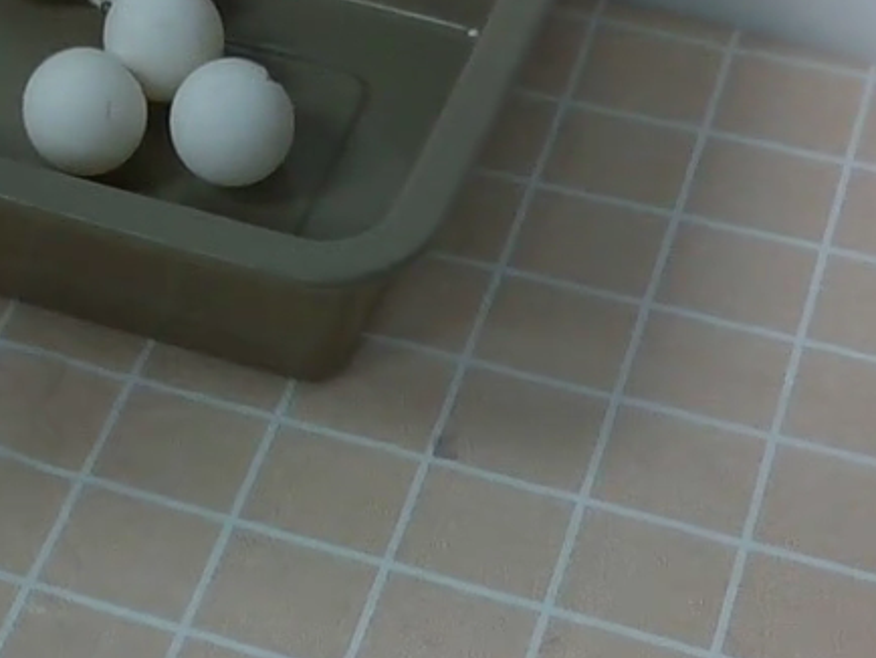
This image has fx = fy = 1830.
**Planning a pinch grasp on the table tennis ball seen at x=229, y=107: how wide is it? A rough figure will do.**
4 cm

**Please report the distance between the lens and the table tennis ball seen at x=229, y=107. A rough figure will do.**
58 cm

